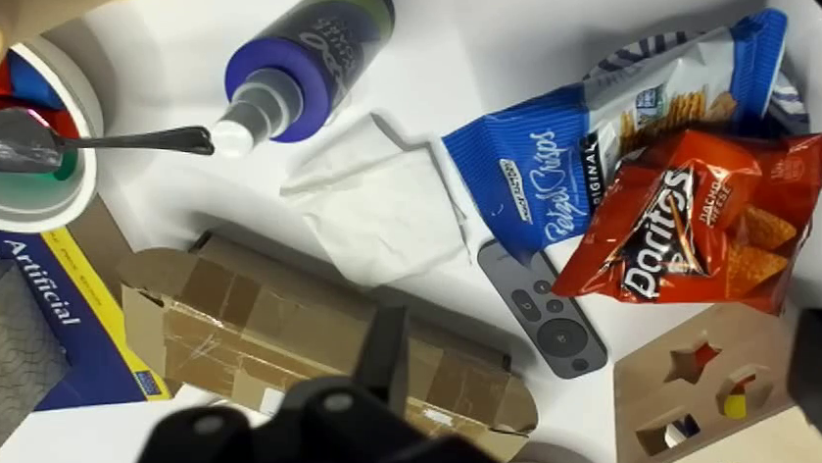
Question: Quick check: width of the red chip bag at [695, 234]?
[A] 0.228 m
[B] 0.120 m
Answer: [B]

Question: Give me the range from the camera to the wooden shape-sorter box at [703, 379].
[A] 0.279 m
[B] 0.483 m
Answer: [B]

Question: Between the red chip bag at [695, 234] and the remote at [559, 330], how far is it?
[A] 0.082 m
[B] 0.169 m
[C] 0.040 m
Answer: [B]

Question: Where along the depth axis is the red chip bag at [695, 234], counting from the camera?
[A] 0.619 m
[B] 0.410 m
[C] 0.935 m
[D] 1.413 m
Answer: [B]

